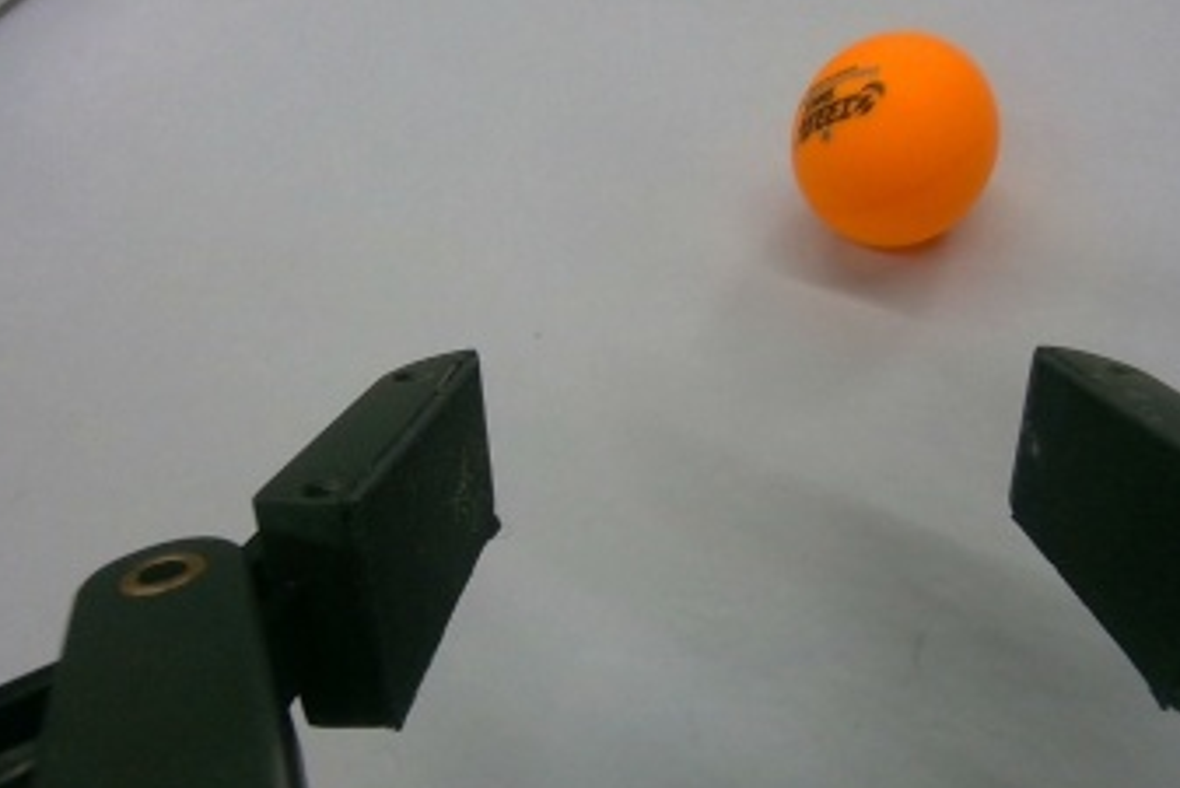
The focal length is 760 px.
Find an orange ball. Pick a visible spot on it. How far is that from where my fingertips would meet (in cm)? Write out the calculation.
Where the fingertips would meet: at (759, 457), depth ≈ 11.2 cm
Orange ball: at (898, 117), depth ≈ 13.2 cm
Ahead = object depth - fingertip depth = 13.2 - 11.2 = 2.0 cm
Right of the fingertips ≈ 2.6 cm
Down from the fingertips ≈ -5.8 cm
Total distance = √(ahead² + right² + down²) = √(2.0² + 2.6² + (-5.8)²) = 6.7 cm
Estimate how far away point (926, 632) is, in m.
0.124
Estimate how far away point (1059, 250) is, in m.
0.155
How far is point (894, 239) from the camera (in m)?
0.150
